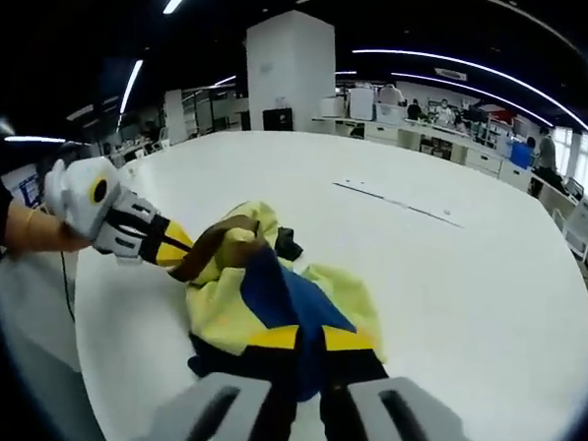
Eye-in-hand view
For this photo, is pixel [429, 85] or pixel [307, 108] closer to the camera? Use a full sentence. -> Of pixel [429, 85] and pixel [307, 108], the one in front from the camera's view is pixel [307, 108].
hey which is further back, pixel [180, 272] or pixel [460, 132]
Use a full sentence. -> Between pixel [180, 272] and pixel [460, 132], the more distant from the lens is pixel [460, 132].
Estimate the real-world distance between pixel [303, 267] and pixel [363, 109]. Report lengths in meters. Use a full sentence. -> The distance separating pixel [303, 267] and pixel [363, 109] is roughly 2.35 meters.
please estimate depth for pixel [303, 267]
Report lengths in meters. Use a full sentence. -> The distance from the camera to pixel [303, 267] is 0.24 meters.
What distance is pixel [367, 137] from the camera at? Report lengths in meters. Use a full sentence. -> Looking through the camera, pixel [367, 137] is about 2.08 meters away.
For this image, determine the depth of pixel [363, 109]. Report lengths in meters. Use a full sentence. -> In camera coordinates, pixel [363, 109] has a depth of 2.03 meters.
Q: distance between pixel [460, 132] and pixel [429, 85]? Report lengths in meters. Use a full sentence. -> A string stretched from pixel [460, 132] to pixel [429, 85] would measure 1.78 meters.
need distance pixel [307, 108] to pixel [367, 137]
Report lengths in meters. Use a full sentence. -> The vector from pixel [307, 108] to pixel [367, 137] has a length of 1.06 meters.
